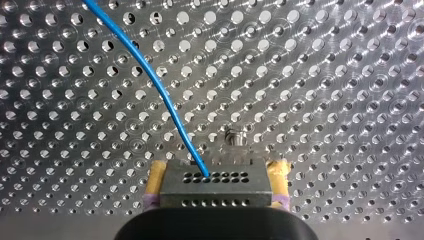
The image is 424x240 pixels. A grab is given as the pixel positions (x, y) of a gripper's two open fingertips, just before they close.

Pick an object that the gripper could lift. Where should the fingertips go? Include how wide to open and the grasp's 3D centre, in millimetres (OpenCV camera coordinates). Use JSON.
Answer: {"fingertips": [[209, 121], [260, 151]], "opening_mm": 59, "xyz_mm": [21, 8, 287]}

